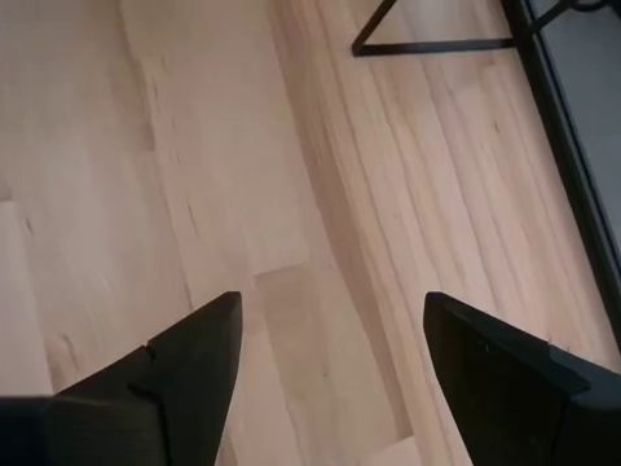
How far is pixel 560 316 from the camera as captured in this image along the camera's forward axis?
0.41 m

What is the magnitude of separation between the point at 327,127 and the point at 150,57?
0.483ft

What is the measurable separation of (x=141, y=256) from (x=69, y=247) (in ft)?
0.15

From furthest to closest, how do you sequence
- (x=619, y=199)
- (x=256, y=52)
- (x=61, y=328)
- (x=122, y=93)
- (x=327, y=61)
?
(x=619, y=199), (x=327, y=61), (x=256, y=52), (x=122, y=93), (x=61, y=328)

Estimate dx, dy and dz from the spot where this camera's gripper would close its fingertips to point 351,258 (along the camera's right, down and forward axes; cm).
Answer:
(2.5, 0.1, 22.9)

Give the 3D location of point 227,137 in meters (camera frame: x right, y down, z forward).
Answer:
(-0.064, -0.073, 0.319)

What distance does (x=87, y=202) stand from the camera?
10.86 inches

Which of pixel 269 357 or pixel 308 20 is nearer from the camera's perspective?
pixel 269 357

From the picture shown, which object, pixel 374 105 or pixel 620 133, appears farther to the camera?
pixel 620 133

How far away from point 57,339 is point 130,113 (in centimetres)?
16.0

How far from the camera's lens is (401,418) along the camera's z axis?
12.97 inches

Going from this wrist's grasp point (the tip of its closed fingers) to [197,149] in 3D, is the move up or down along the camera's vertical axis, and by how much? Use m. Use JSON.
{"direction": "up", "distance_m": 0.081}

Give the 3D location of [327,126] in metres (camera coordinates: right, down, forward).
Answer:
(0.014, -0.090, 0.353)

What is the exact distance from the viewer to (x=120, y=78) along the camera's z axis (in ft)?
0.98

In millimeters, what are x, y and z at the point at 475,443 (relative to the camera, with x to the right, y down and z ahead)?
(33, 42, 83)

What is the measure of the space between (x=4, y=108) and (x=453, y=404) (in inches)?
12.41

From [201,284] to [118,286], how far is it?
0.177 feet

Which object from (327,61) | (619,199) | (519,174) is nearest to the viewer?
(327,61)

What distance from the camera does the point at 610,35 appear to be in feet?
5.95

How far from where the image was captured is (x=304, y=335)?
0.31 m

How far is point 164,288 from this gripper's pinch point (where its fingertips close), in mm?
205

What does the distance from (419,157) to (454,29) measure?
0.15 meters

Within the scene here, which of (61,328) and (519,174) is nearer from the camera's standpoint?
(61,328)

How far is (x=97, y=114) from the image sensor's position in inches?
11.35

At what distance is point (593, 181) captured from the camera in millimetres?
425

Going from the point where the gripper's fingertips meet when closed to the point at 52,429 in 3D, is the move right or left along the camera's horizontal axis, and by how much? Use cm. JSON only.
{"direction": "left", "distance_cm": 3.0}

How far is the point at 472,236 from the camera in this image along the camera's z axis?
15.22 inches
